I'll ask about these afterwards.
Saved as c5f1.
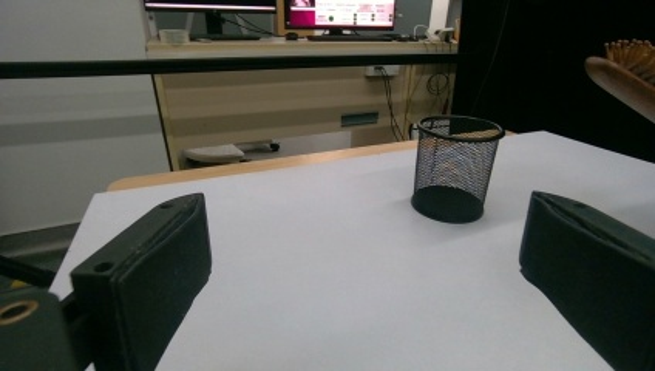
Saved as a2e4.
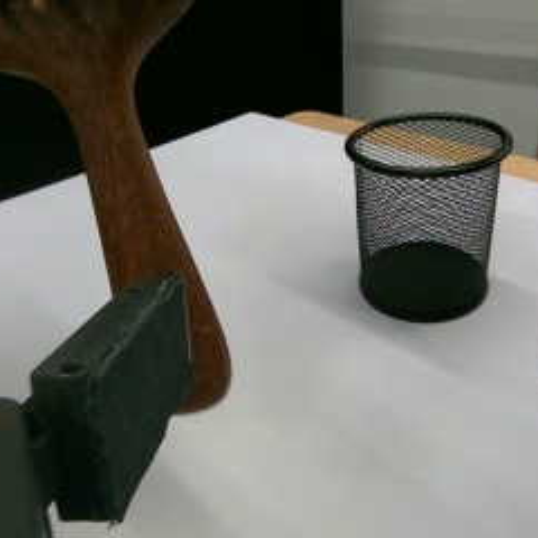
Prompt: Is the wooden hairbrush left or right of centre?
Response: Left.

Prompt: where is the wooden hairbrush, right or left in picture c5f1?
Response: Right.

